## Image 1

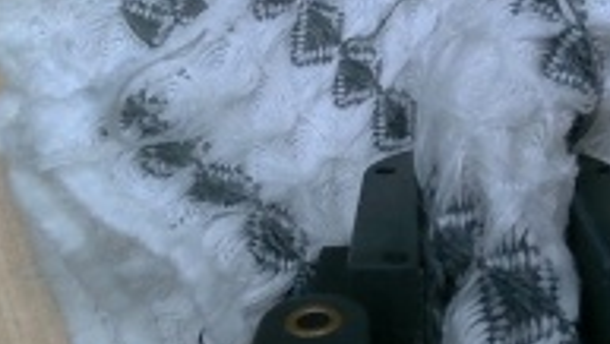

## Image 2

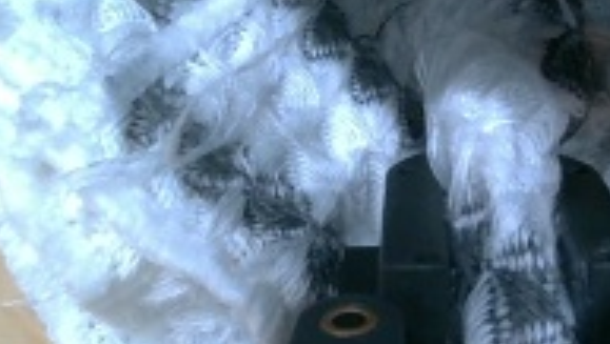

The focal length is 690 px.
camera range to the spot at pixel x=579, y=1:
9 cm
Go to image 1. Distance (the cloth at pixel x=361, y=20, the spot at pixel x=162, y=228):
4 cm
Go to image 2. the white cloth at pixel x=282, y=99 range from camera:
10 cm
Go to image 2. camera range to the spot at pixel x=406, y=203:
9 cm
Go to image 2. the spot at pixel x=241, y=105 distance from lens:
10 cm
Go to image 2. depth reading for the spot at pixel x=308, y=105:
10 cm
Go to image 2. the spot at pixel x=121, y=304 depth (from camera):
9 cm
